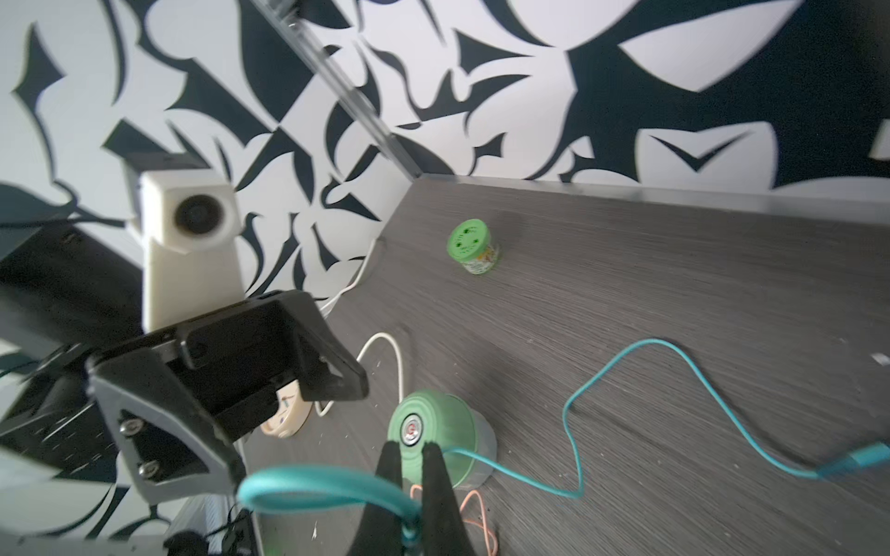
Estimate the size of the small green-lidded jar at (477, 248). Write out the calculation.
True span ≈ 8.2 cm
Edge pixels: (455, 228), (494, 263)
Span in pixels = √((494 - 455)² + (263 - 228)²) = 52 px
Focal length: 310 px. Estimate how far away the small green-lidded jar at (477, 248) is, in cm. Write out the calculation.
Depth = focal length × true span / span in pixels = 310 × 8.2 / 52 = 48.9 cm
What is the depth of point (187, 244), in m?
0.14
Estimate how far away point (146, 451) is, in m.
0.14
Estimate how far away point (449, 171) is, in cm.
71.0
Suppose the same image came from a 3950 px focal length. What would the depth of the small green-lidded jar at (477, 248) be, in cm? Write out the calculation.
Depth = focal length × true span / span in pixels = 3950 × 8.2 / 52 = 622.9 cm
